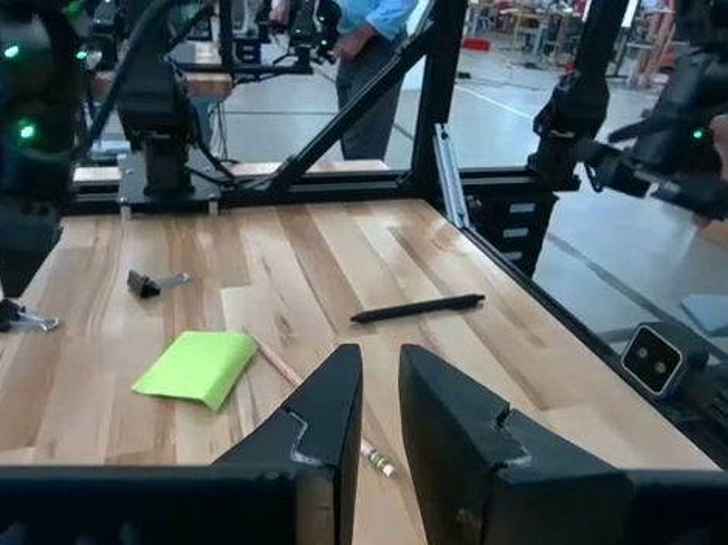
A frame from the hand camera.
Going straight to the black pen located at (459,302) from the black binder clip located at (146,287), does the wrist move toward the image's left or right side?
right

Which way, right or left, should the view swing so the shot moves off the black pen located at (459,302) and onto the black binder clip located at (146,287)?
left

